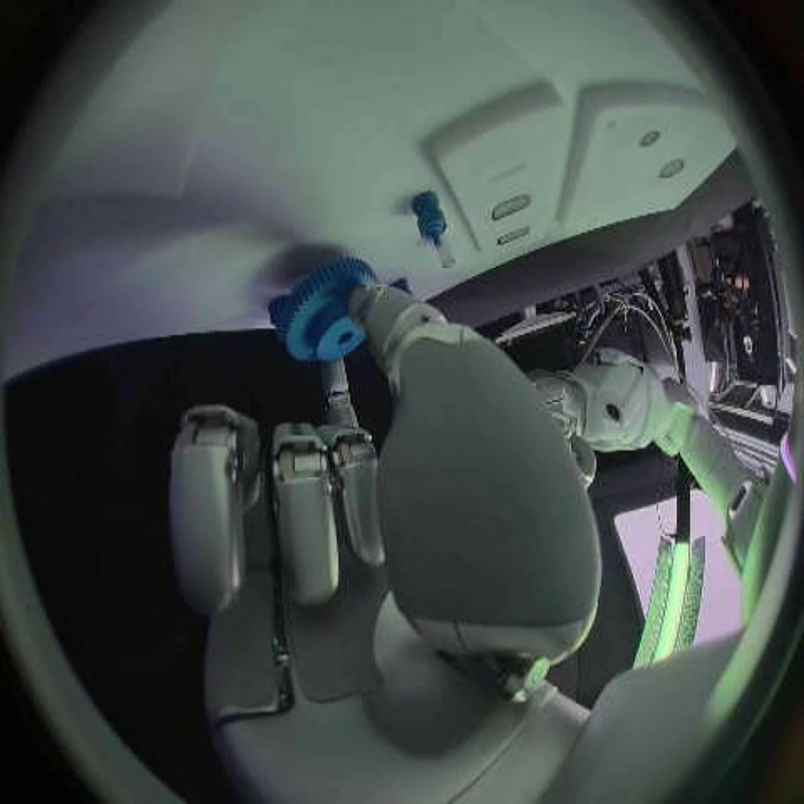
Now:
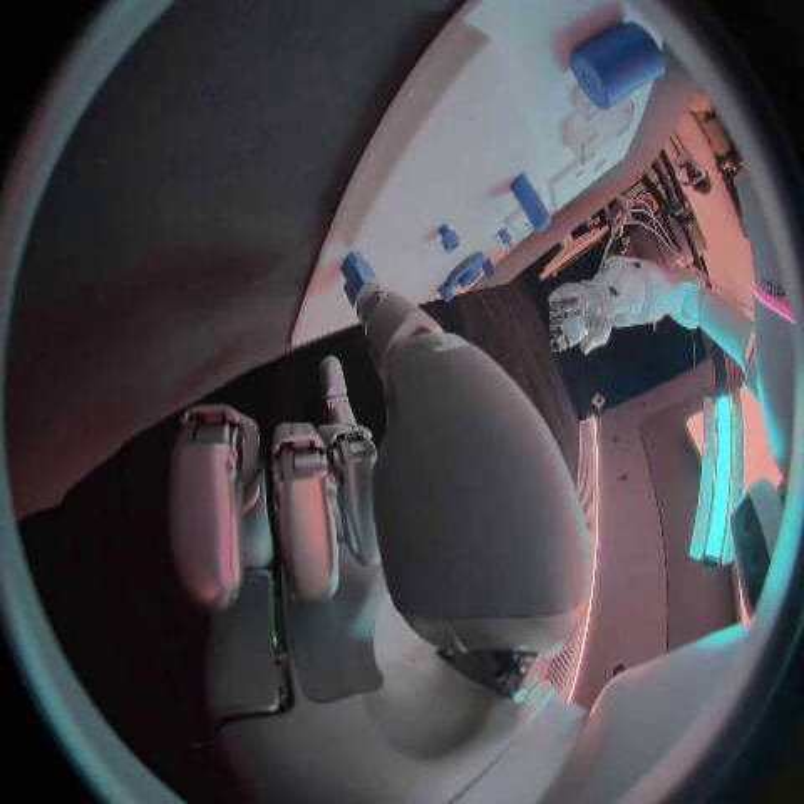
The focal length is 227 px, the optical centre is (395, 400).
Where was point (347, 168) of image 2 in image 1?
out of view
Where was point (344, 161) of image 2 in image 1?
out of view
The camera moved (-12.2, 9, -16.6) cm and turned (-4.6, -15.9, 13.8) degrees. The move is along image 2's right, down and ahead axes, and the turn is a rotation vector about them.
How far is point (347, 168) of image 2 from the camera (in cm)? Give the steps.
Same point in image 1: out of view, so can't triangulate
Depth ≈ 8.5 cm
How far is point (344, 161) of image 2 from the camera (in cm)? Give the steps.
Same point in image 1: out of view, so can't triangulate
Depth ≈ 8.1 cm
